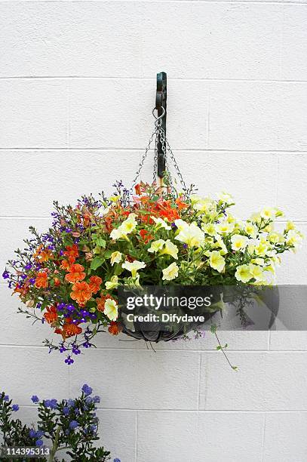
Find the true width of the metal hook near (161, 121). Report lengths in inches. Side to side, the width of the metal hook near (161, 121) is about 1.2 inches.
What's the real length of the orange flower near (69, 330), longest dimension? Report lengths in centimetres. The span of the orange flower near (69, 330) along its longest direction is 7.2 centimetres.
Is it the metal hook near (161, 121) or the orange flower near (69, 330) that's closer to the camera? Between the metal hook near (161, 121) and the orange flower near (69, 330), the lens is nearest to the orange flower.
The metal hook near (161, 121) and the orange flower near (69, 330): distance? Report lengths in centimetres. The 3D distance between the metal hook near (161, 121) and the orange flower near (69, 330) comes to 72.1 centimetres.
